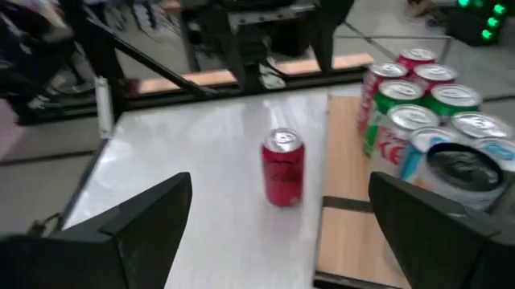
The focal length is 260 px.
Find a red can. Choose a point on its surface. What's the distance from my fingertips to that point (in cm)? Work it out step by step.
Where the fingertips would meet: pixel (281, 189), depth ~ 10.9 cm
Red can: pixel (283, 167), depth ~ 36.9 cm
Ahead = object depth - fingertip depth = 36.9 - 10.9 = 26.0 cm
Right of the fingertips ~ 2.8 cm
Down from the fingertips ~ 1.3 cm
Straight-line distance = sqrt(ahead**2 + right**2 + down**2) = sqrt(26.0**2 + 2.8**2 + 1.3**2) = 26.2 cm
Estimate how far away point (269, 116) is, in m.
0.640
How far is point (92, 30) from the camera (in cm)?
57.1
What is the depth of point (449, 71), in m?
0.388
